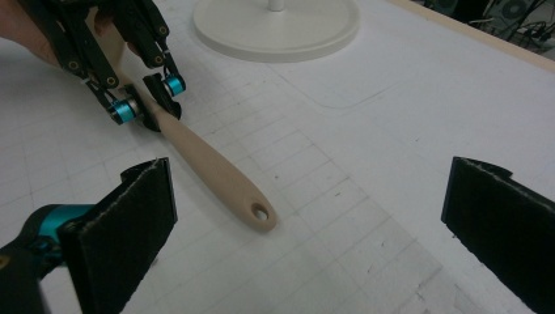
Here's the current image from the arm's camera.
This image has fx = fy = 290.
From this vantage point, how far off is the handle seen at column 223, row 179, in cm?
18.3 centimeters

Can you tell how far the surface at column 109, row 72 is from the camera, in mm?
193 millimeters

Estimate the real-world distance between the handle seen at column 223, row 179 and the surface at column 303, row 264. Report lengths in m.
0.071 meters

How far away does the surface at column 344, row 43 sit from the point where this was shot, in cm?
31.6 centimeters

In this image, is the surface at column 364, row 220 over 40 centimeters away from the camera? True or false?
False

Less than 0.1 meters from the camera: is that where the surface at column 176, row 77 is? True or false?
False

